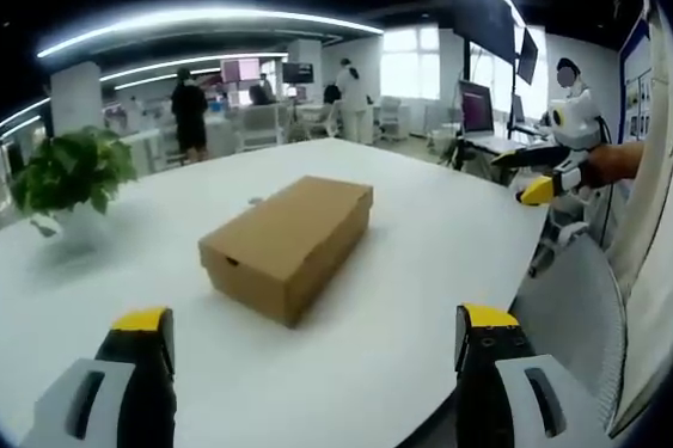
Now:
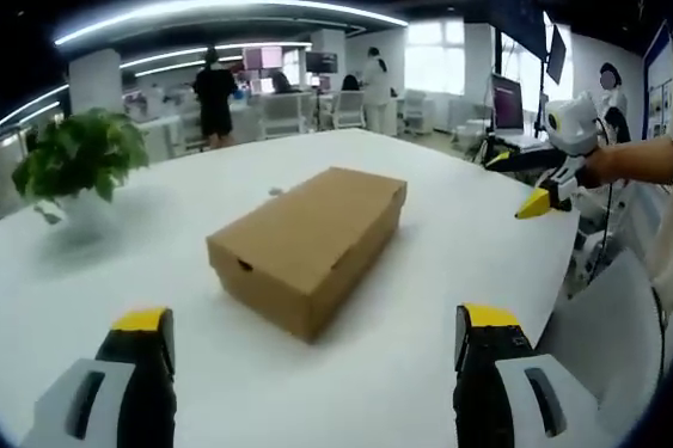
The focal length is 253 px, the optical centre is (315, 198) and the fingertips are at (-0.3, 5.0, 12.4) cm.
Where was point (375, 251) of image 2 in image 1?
[347, 247]
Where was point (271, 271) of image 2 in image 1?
[255, 264]
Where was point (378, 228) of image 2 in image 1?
[347, 227]
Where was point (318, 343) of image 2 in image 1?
[299, 327]
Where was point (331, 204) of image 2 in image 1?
[304, 209]
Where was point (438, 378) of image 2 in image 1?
[411, 358]
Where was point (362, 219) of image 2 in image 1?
[331, 220]
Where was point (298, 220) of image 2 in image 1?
[275, 223]
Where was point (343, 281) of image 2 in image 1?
[316, 271]
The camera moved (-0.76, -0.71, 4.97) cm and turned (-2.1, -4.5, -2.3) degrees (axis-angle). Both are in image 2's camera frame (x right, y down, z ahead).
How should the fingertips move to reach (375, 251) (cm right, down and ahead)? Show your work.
Same point in image 1: (347, 247)
Lens distortion: too large to triangulate
Estimated depth ≈ 35.7 cm
Right of the camera ≈ 8.8 cm
Down from the camera ≈ 7.7 cm
Offset = (right, down, depth) − fingertips = (8.8, 7.7, 35.7) − (-0.3, 5.0, 12.4) = (9.1, 2.7, 23.3) cm
Between the fingers? no
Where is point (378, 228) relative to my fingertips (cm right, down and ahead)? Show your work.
Same point in image 1: (347, 227)
Lens distortion: too large to triangulate
Estimated depth ≈ 33.5 cm
Right of the camera ≈ 8.5 cm
Down from the camera ≈ 4.0 cm
Offset = (right, down, depth) − fingertips = (8.5, 4.0, 33.5) − (-0.3, 5.0, 12.4) = (8.8, -1.0, 21.1) cm
Between the fingers? no
